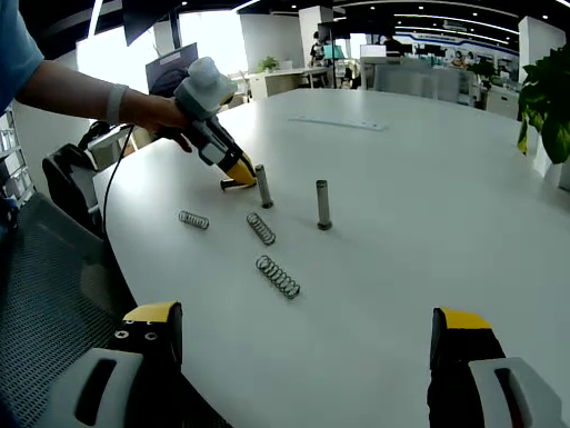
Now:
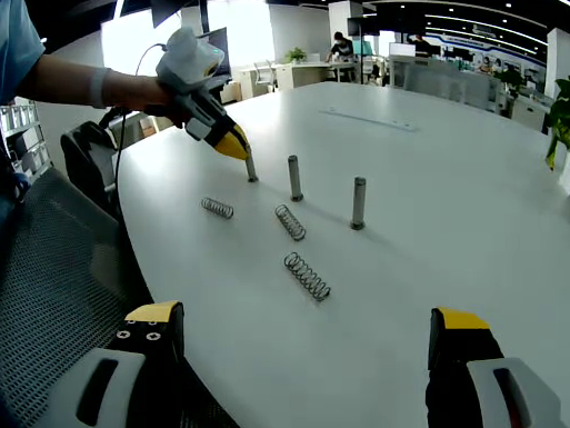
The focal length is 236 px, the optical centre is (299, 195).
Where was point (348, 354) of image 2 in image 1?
[320, 346]
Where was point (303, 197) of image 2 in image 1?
[273, 203]
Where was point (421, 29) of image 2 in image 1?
[391, 29]
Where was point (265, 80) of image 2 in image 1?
[239, 91]
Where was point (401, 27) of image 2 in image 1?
[372, 28]
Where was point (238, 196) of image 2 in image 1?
[212, 207]
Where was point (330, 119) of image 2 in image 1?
[300, 126]
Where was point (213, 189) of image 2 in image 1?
[190, 203]
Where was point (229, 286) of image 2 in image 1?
[207, 291]
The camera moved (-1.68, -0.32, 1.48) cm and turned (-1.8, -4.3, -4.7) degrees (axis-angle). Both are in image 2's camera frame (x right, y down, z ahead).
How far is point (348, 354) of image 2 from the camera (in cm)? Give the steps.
Same point in image 1: (320, 346)
Lens distortion: too large to triangulate
Depth: about 13.9 cm
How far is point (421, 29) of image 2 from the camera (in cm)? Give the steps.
Same point in image 1: (391, 29)
Lens distortion: too large to triangulate
Depth: about 204.6 cm
